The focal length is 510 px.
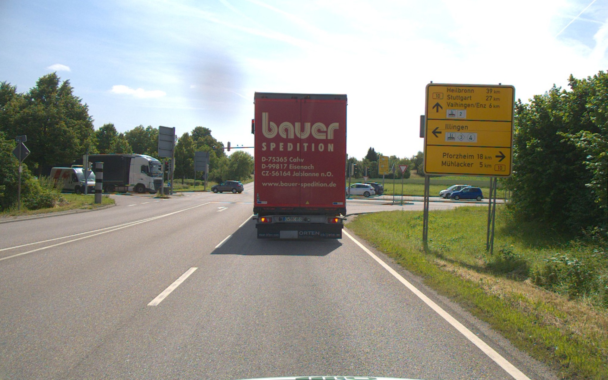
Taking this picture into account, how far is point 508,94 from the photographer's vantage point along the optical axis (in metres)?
14.4

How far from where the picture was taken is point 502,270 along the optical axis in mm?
12393

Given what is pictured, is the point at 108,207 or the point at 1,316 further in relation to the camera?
the point at 108,207

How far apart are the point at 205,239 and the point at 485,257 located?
7.64 metres

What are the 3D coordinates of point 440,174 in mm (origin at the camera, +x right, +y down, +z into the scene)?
(4318, -410, 16869)

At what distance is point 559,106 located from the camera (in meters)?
16.1

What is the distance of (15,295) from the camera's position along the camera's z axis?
22.4 feet

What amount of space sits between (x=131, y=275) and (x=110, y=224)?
10.9m

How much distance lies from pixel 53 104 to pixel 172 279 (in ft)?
133

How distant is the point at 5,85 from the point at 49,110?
837 centimetres

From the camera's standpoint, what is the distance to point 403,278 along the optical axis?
861cm

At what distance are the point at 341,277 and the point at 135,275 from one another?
11.4ft

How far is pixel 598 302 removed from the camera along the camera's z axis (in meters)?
8.80

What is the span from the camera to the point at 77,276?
838 centimetres

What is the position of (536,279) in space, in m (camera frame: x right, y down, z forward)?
(4.93, 1.91, 11.09)

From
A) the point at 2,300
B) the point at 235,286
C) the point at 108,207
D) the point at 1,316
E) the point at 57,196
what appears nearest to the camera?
the point at 1,316

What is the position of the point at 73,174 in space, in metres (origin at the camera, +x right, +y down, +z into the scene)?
(-21.74, -1.12, 47.23)

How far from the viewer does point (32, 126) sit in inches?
1606

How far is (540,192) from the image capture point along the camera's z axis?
15.8m

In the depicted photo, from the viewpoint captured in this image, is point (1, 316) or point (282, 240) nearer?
point (1, 316)

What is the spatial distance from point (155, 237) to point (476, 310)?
10299 millimetres

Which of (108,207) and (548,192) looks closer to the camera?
(548,192)

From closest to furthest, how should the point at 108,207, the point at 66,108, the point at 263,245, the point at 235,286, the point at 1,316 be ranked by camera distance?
the point at 1,316
the point at 235,286
the point at 263,245
the point at 108,207
the point at 66,108
